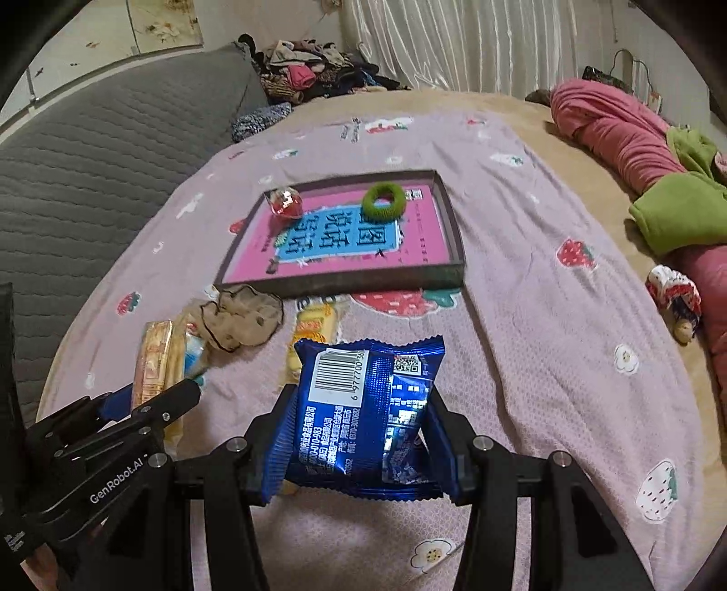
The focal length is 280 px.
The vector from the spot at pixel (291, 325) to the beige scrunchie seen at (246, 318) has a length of 0.05 m.
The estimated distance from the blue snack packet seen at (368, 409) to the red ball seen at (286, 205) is 0.36 m.
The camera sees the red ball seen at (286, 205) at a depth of 0.38 m.
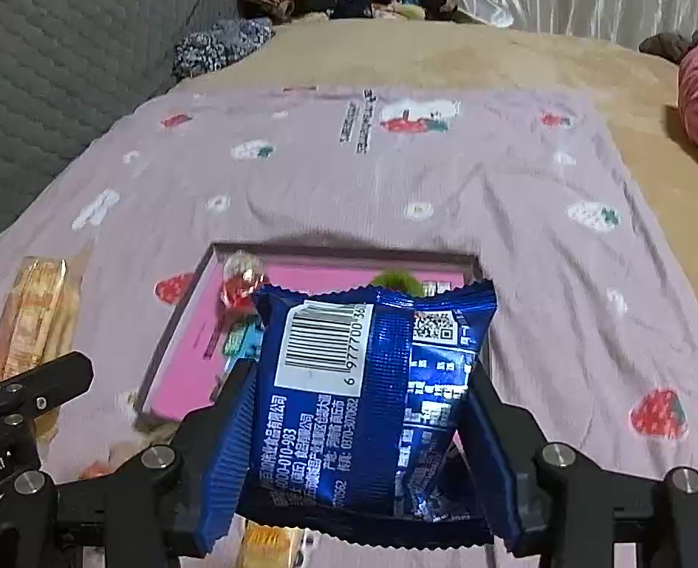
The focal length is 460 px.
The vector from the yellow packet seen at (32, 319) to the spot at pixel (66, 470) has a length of 0.26 m.
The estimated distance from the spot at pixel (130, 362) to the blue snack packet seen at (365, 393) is 0.40 m.
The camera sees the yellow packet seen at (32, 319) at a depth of 0.16 m.
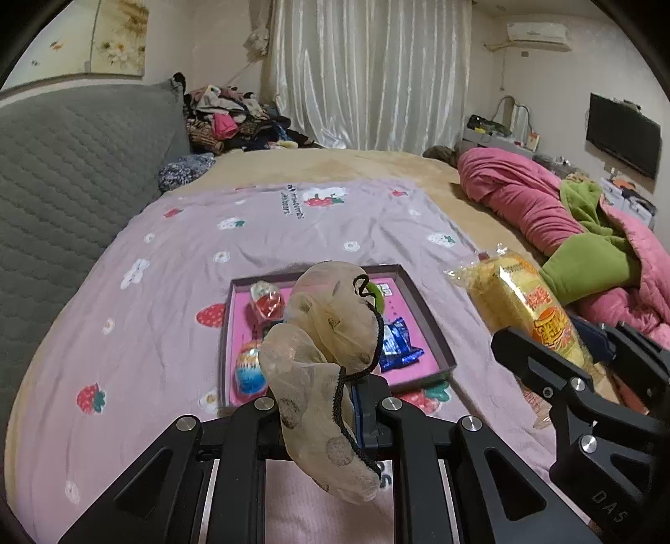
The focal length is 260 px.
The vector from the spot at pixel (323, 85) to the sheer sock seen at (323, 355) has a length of 2.56 m.
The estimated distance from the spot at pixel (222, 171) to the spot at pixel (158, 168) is 0.32 m.
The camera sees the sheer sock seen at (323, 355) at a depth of 0.09 m.
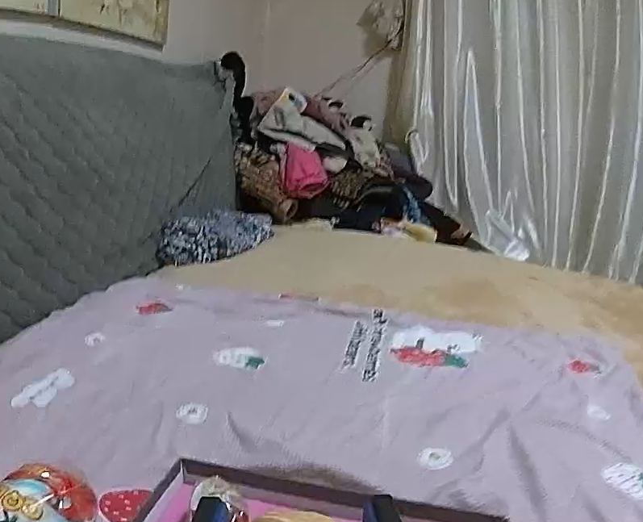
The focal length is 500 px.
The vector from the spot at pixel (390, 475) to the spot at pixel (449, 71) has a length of 2.31 m.
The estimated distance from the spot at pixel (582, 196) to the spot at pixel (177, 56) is 2.01 m.
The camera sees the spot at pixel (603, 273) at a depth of 2.39 m.
